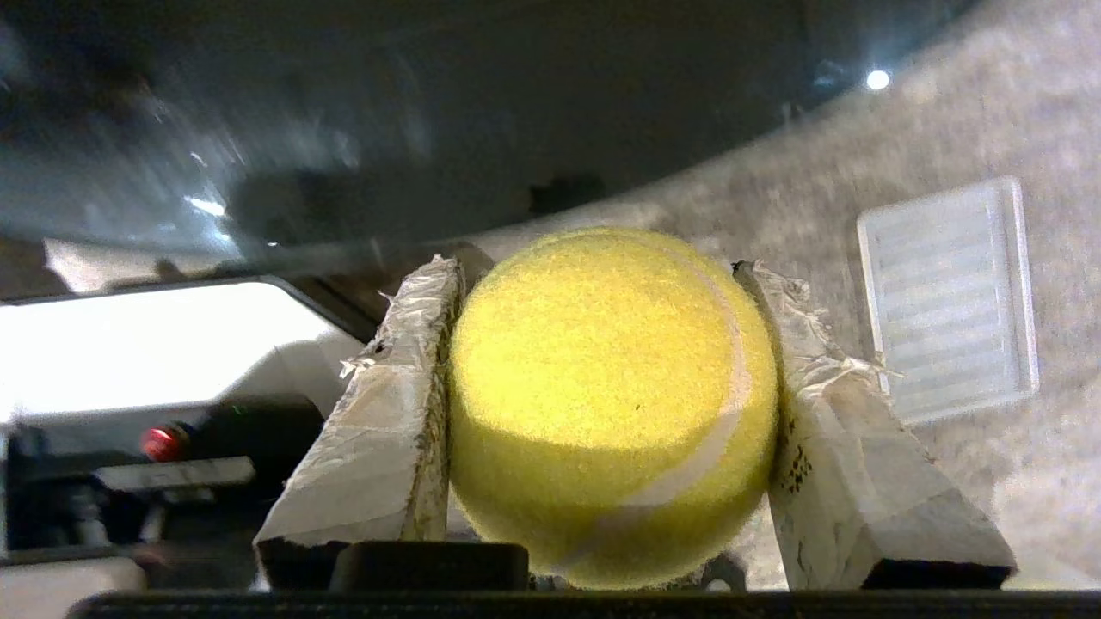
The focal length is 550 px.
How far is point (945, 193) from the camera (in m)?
0.64
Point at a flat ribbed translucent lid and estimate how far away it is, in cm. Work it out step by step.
Position in the image: (947, 302)
Endpoints: (936, 193), (968, 412)
Span in the image = √((968 - 936)² + (412 - 193)²) = 221 px
Actual span ≈ 27.0 cm
Depth = focal length × actual span / span in the image = 550 × 27.0 / 221 = 67.2 cm
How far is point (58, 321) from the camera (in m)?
0.69
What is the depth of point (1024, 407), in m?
0.67
